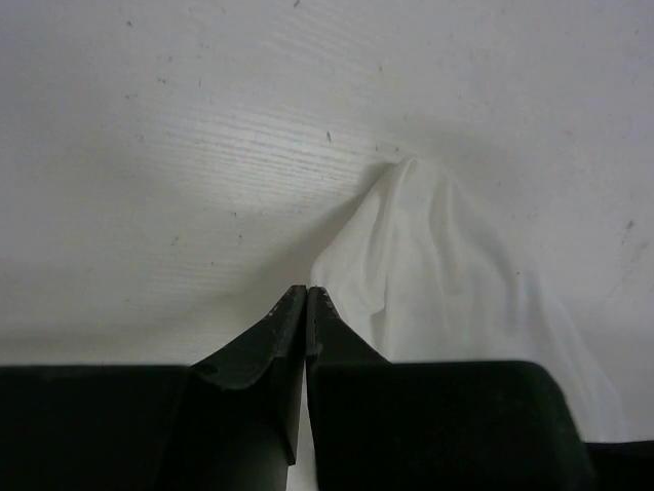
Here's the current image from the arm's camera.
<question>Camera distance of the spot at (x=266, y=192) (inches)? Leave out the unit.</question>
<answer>7.6</answer>
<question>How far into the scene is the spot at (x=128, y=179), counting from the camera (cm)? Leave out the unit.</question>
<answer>16.5</answer>
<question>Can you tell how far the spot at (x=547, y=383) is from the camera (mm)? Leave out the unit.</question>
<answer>34</answer>
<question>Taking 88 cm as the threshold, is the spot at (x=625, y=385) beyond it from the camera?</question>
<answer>no</answer>
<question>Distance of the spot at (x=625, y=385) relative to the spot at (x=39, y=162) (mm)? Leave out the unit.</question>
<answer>467</answer>
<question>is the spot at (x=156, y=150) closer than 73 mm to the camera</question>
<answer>no</answer>
